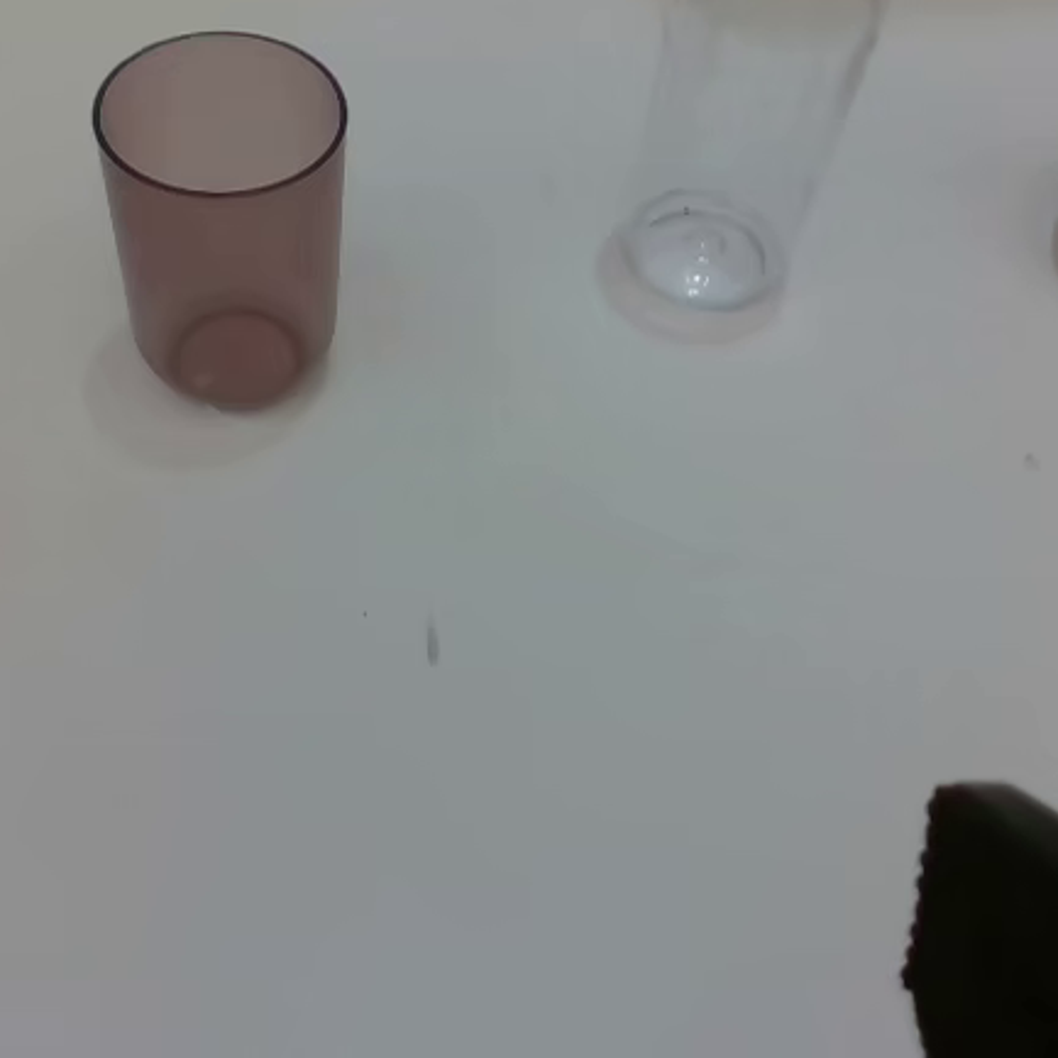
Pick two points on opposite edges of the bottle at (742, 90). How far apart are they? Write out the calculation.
Actual size: about 6.0 cm
Edges: (658, 73), (847, 113)
Apparent size = sqrt((847 - 658)^2 + (113 - 73)^2) = 193 px
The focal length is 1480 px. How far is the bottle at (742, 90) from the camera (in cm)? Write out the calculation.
Distance = focal length * actual size / apparent size = 1480 * 6.0 / 193 = 46.0 cm
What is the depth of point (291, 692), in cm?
40.9
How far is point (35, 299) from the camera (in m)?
0.498
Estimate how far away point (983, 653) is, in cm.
43.4
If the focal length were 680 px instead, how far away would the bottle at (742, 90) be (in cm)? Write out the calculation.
Distance = focal length * actual size / apparent size = 680 * 6.0 / 193 = 21.1 cm
